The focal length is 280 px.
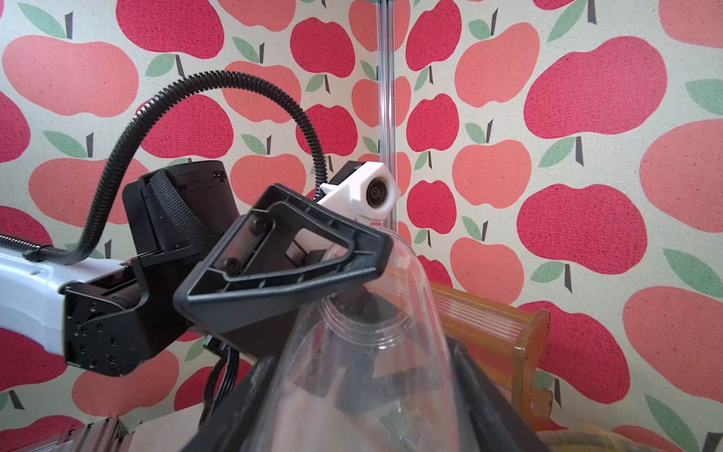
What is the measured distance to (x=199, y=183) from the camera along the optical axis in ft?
0.551

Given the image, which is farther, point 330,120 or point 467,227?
point 330,120

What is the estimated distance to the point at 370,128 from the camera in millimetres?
855

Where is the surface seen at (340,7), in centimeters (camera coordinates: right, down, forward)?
(-6.0, -57.2, 75.1)

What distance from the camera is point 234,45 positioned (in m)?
0.638

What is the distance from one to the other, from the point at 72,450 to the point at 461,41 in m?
1.174

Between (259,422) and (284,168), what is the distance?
71.1 centimetres

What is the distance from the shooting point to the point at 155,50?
1.868 ft

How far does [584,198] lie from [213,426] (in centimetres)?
57.8

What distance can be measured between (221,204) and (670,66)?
0.576 m

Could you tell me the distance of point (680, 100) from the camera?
0.364 meters

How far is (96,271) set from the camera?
0.671 feet

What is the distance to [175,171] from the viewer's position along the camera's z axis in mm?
162

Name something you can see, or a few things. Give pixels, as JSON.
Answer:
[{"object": "clear wall", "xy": [369, 382]}]

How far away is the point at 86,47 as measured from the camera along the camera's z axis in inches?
20.49

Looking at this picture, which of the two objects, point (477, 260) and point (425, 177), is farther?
point (425, 177)

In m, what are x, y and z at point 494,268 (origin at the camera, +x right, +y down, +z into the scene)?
(0.295, 0.086, 0.618)

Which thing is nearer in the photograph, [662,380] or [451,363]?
[451,363]
